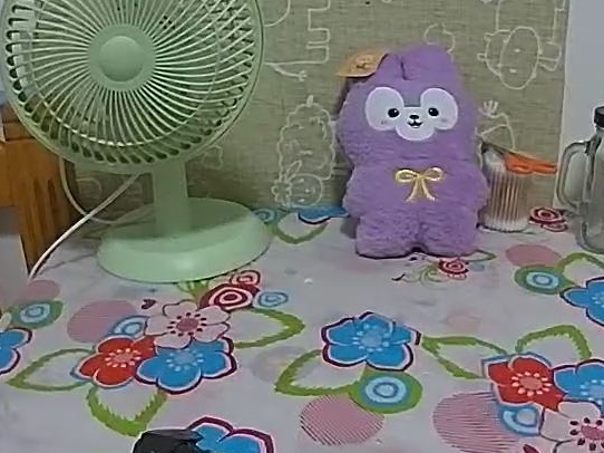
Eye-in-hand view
Query: Which way in the image would the purple plush toy need to slide to cover the cotton swab jar, left or right?
Result: Right.
Query: If a vertical line swept across the image from left to right, which would it hit last: the purple plush toy or the cotton swab jar?
Result: The cotton swab jar.
Query: To shove the green desk fan toward the middle of the image, which side of it do you press on, right or left?
Result: Left.
Query: If you cropped rows off the top of the photo one at a time, which of the purple plush toy or the green desk fan would disappear first?
Result: The green desk fan.
